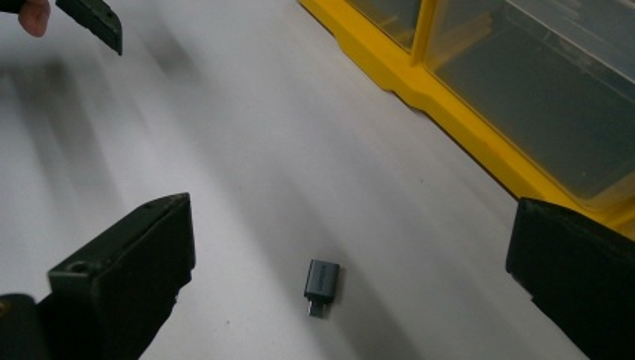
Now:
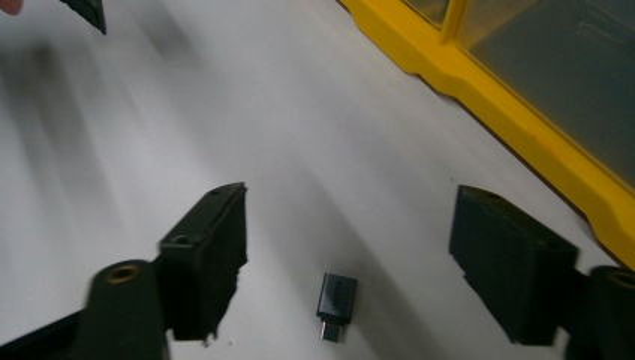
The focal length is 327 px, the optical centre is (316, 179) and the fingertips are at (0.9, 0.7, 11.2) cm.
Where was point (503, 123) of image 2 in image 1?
[463, 132]
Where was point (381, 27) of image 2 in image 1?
[361, 50]
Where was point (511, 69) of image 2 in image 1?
[468, 88]
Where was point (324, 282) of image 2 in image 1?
[310, 267]
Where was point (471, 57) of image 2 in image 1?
[436, 78]
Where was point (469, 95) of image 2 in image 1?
[435, 109]
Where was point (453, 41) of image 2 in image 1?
[420, 63]
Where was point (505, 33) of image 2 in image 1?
[462, 58]
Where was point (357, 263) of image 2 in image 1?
[337, 251]
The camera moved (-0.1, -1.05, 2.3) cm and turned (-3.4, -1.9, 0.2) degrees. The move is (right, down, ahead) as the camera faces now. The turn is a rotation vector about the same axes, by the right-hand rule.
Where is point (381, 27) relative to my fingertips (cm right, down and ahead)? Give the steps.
In image 1: (361, 50)
Lens distortion: small
Without the rotation = (361, 50) rotated by (3.4, 1.9, -0.2) degrees = (373, 26)
Disparity in x = 373 - 381 = -8 px, too small to triangulate
Depth by eye ≈ 18.3 cm
Right of the camera = (x - centre x) * depth / focal length = (381 - 316) * 18.3 / 327 = 3.6 cm
Down from the camera = (y - centre y) * depth / focal length = (27 - 179) * 18.3 / 327 = -8.5 cm
From the fingertips = (right, down, depth) - fingertips = (3.6, -8.5, 18.3) - (0.9, 0.7, 11.2) = (2.7, -9.2, 7.1) cm
Would the fingertips close on that exact spot? no
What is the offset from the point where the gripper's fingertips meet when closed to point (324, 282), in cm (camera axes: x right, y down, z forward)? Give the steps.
In image 1: (310, 267)
Lens distortion: small
Without the rotation = (310, 267) rotated by (3.4, 1.9, -0.2) degrees = (321, 246)
Disparity in y = 246 - 282 = -36 px
Pixels from centre = 246 - 179 = 67 px
Depth = (focal length * move down - pixels from centre * move ahead) / disparity = (327 * (-1.05) - 67 * 2.3) / (-36) = (-343.35 - 154.1) / (-36) = -497.45 / (-36) = 13.8 cm
Right of the camera = (x - centre x) * depth / focal length = (324 - 316) * 13.8 / 327 = 0.3 cm
Down from the camera = (y - centre y) * depth / focal length = (282 - 179) * 13.8 / 327 = 4.3 cm
From the fingertips = (right, down, depth) - fingertips = (0.3, 4.3, 13.8) - (0.9, 0.7, 11.2) = (-0.6, 3.6, 2.6) cm
Would the fingertips close on that exact spot? no
